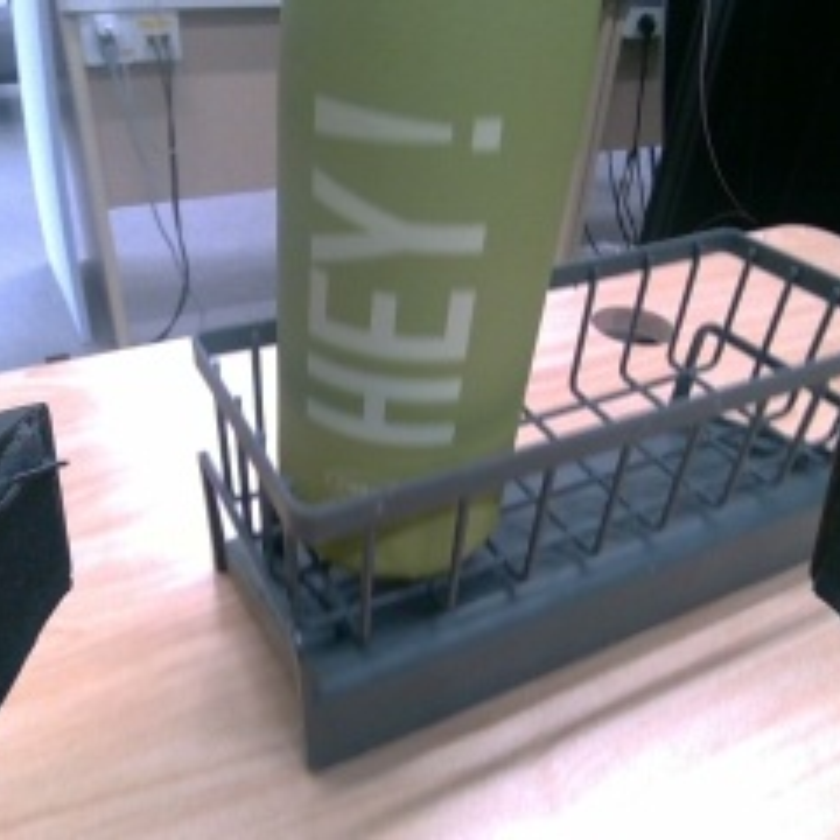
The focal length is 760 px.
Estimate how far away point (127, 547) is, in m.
0.300
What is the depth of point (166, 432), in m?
0.363
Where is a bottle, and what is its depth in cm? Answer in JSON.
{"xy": [425, 264], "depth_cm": 16.3}
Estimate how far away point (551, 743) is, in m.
0.235
